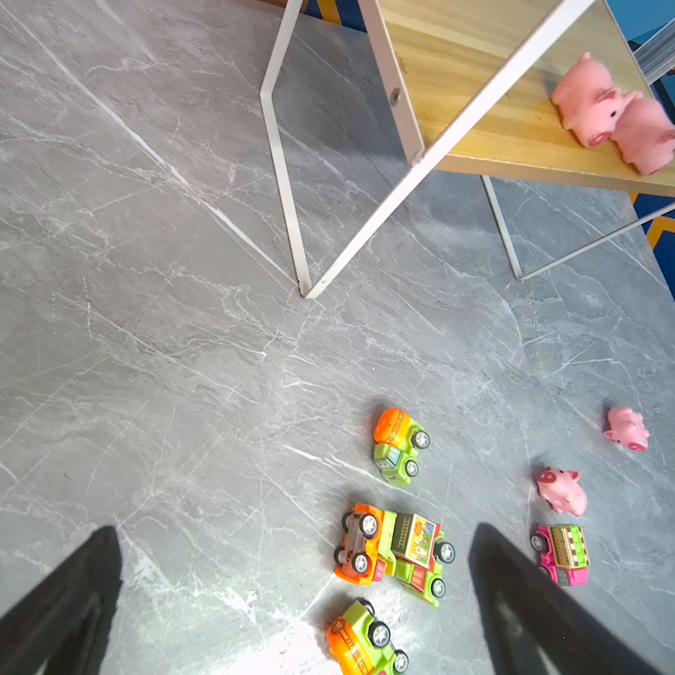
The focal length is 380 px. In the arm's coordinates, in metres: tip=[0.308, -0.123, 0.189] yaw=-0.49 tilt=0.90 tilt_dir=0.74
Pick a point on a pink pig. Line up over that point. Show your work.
Pink pig: pixel (590, 102)
Going straight down, the gripper lands at: (195, 509)
Offset right in the picture ≈ 0.187 m
Offset up in the picture ≈ 0.217 m
Picture right, in the arm's axes = (cos(yaw), sin(yaw)) = (cos(-0.49), sin(-0.49)) = (0.882, -0.471)
Picture up, in the arm's axes = (-sin(yaw), cos(yaw)) = (0.471, 0.882)
Move = offset right · picture right + offset up · picture up = 0.187 · (0.882, -0.471) + 0.217 · (0.471, 0.882) = (0.267, 0.103) m
New position = tip + move = (0.308, -0.123) + (0.267, 0.103) = (0.575, -0.020) m
Distance to move = √(0.267² + 0.103²) = 0.286 m
Lined up already (within 0.02 m)? 0.286 ≥ 0.02, so no
